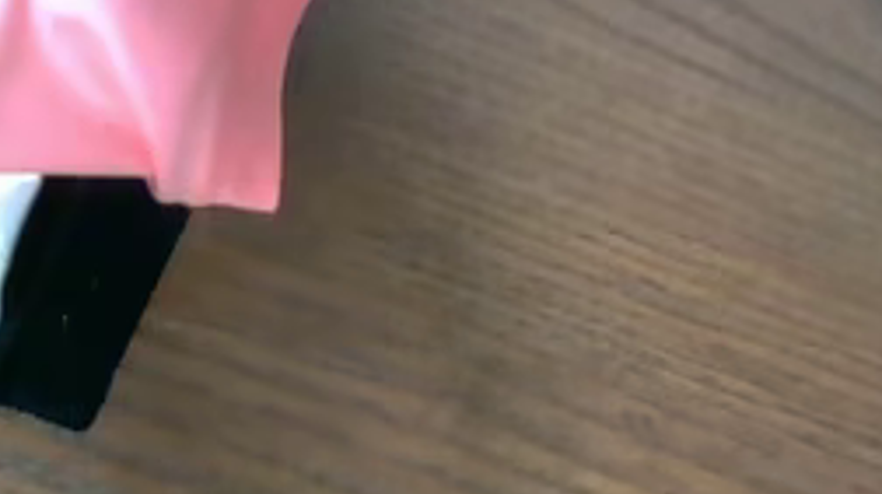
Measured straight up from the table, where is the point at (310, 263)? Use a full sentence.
The point at (310, 263) is 0.0 cm above the table.
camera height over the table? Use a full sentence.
The lens's height over the table is 28.3 cm.
